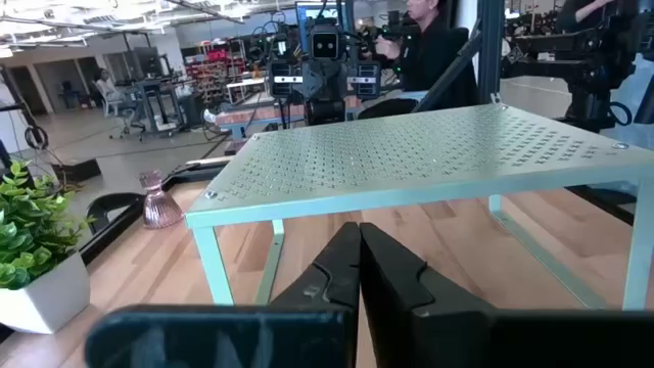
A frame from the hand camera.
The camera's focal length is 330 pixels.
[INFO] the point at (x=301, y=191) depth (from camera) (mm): 224
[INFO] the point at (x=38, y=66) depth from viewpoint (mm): 3634
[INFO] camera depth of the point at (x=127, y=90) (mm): 3803
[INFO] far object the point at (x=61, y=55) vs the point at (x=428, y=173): point at (x=61, y=55)
